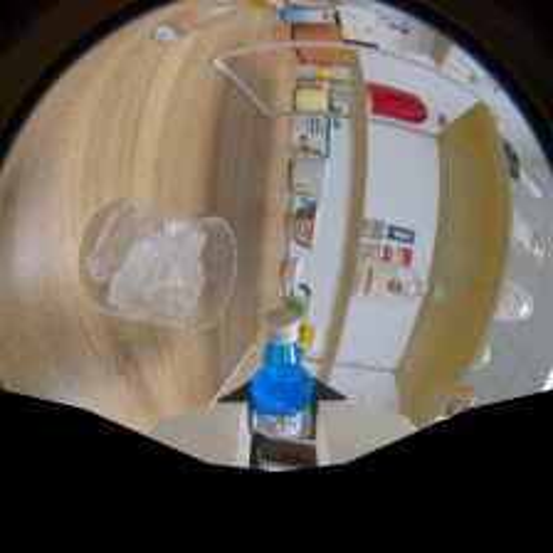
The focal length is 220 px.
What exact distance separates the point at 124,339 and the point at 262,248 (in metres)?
0.327

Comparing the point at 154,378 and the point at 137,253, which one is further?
the point at 154,378

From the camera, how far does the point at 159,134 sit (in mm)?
125

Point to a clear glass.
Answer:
(159, 262)

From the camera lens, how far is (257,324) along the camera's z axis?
0.480 meters

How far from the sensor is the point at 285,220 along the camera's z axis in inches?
22.35

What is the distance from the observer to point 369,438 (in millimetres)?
58

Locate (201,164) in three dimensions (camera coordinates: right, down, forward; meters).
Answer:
(-0.078, -0.119, 0.192)

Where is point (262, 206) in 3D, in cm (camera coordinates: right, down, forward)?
(-2.6, -13.5, 38.9)

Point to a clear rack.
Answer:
[253, 62]

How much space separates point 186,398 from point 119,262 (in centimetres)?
21.4

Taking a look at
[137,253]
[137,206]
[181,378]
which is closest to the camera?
[137,253]

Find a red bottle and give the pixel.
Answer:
(398, 104)

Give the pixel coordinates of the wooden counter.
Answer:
(112, 149)

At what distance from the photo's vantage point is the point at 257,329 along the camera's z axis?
48.7 cm

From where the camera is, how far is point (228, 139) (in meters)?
0.225

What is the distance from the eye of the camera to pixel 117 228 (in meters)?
0.092

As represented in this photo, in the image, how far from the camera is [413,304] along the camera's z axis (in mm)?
1860

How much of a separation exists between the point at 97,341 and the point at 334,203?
1982 mm

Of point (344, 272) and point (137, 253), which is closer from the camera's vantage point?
point (137, 253)

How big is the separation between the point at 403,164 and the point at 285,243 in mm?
1756

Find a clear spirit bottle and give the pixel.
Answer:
(393, 285)
